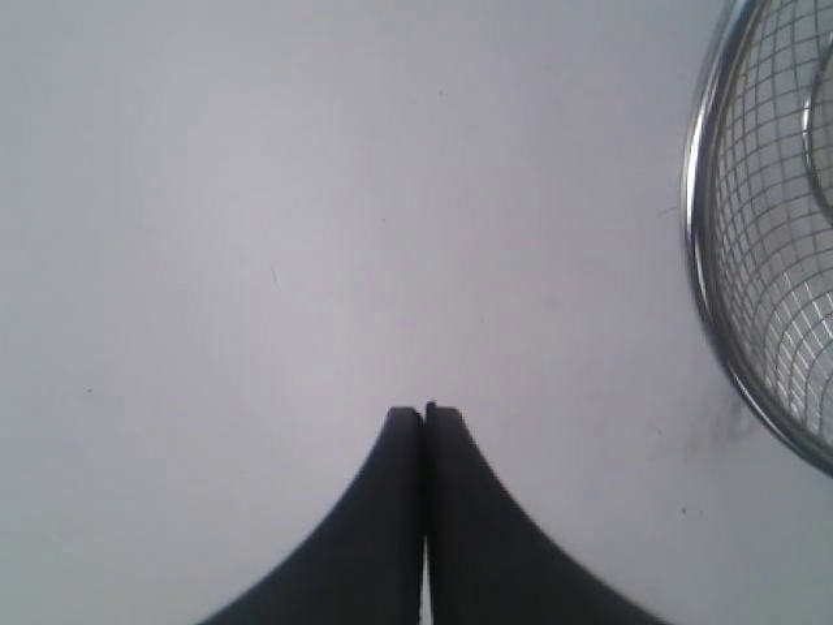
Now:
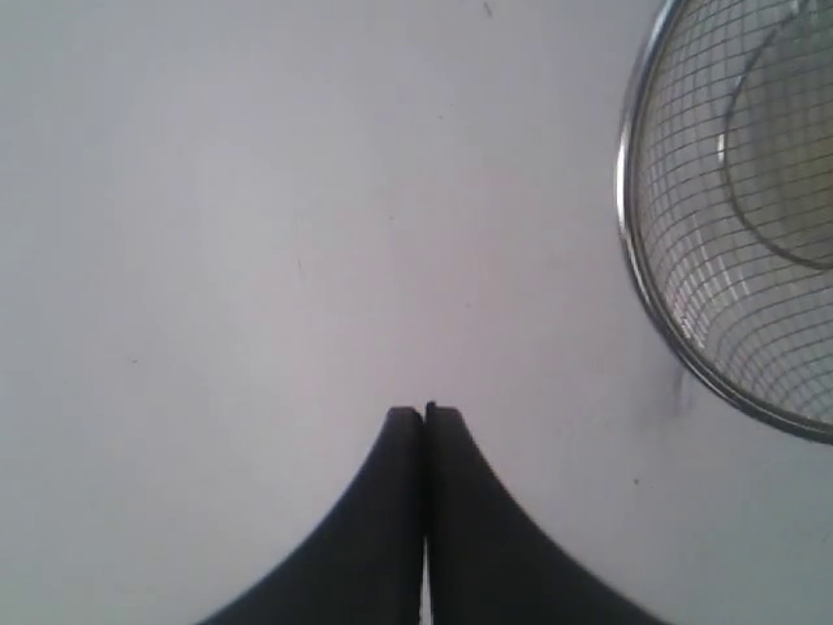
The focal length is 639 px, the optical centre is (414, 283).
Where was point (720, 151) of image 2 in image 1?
[803, 131]
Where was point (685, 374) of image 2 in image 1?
[741, 400]
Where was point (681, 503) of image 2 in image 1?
[732, 536]
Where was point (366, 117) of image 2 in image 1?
[347, 99]
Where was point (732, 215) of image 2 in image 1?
[815, 211]
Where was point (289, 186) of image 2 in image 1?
[256, 188]
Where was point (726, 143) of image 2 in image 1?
[811, 121]
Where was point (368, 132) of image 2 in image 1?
[352, 118]
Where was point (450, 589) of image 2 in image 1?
on the gripper
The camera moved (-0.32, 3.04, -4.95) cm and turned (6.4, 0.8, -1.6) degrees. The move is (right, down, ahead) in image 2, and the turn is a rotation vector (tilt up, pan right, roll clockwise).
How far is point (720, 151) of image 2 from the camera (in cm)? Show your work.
In image 1: (803, 131)
Lens distortion: small
Corrected for the turn = (803, 131) rotated by (-6.4, -0.8, 1.6) degrees = (787, 216)
Parallax in x = 787 − 720 = 67 px
Pixels from centre = 787 − 414 = 373 px
Depth = (focal length × move right − pixels from centre × move ahead) / parallax = (639 × (-0.32) − 373 × (-4.95)) / 67 = (-204.48 − (-1846.35)) / 67 = 1641.87 / 67 = 24.5 cm
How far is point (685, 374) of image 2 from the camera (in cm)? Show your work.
In image 1: (741, 400)
Lens distortion: small
Corrected for the turn = (741, 400) rotated by (-6.4, -0.8, 1.6) degrees = (734, 484)
Parallax in y = 484 − 374 = 110 px
Pixels from centre = 484 − 283 = 201 px
Depth = (focal length × move down − pixels from centre × move ahead) / parallax = (639 × 3.04 − 201 × (-4.95)) / 110 = (1942.56 − (-994.95)) / 110 = 2937.51 / 110 = 26.7 cm
